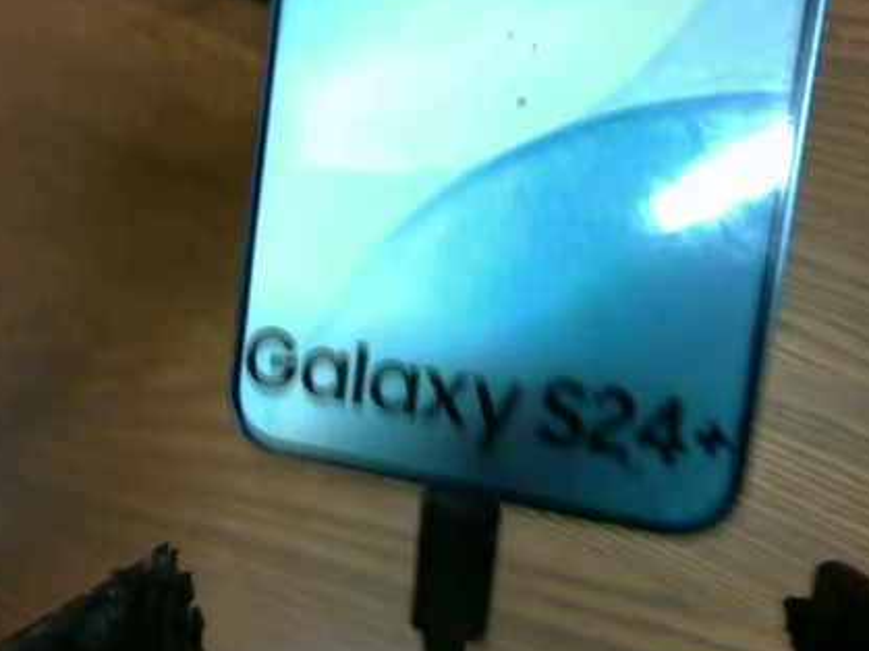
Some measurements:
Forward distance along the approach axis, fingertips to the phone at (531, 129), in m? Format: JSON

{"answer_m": 0.020}

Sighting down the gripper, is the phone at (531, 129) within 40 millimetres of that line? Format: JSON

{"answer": false}

